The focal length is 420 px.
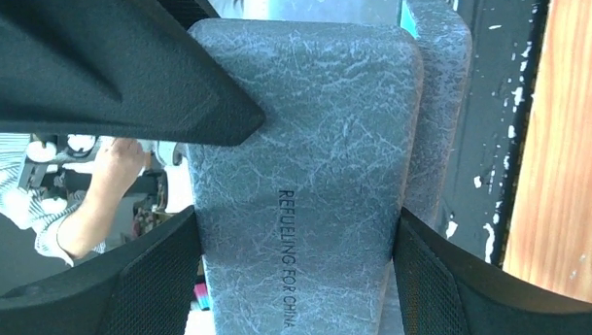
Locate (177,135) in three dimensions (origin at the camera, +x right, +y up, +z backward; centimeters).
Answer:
(-3.0, 0.8, -10.7)

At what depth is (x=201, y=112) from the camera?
4.04 inches

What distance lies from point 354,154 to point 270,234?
1.51 inches

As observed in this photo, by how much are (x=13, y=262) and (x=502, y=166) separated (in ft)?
10.697

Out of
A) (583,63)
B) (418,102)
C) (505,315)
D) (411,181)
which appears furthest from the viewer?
(583,63)

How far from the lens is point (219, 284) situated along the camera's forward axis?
0.462 feet

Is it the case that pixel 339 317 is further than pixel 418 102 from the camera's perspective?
Yes

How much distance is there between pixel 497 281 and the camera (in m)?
0.081

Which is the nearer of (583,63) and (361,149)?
(361,149)

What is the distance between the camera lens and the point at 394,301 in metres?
0.151

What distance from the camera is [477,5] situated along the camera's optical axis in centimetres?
28.3

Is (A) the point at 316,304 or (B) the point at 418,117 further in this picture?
(A) the point at 316,304

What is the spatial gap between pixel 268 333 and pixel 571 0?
23.7 cm

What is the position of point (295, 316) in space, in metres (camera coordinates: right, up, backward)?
(0.000, -0.051, -0.144)

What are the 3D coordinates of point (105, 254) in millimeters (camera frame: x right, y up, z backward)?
(-43, -20, -96)

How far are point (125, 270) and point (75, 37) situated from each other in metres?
0.054

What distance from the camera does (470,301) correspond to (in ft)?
0.233

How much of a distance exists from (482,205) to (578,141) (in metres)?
0.078

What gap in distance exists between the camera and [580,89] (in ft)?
0.725

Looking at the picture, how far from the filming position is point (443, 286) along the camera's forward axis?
85 millimetres

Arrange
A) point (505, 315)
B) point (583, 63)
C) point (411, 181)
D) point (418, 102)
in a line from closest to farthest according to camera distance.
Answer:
point (505, 315), point (418, 102), point (411, 181), point (583, 63)

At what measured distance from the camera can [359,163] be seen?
4.27 inches
